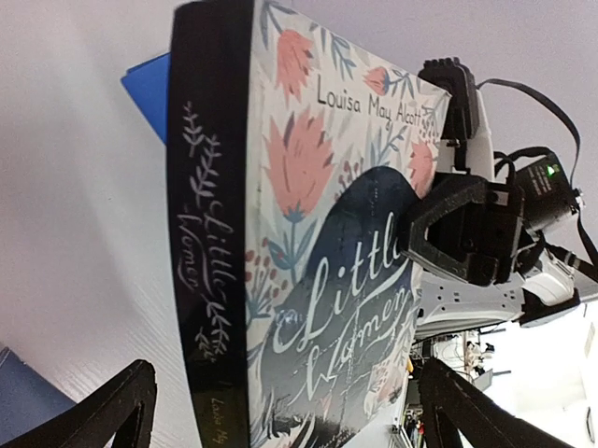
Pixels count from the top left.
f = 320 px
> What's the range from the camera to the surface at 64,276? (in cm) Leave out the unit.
20.5
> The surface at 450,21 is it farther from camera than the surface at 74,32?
yep
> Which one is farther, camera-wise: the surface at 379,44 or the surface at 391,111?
surface at 379,44
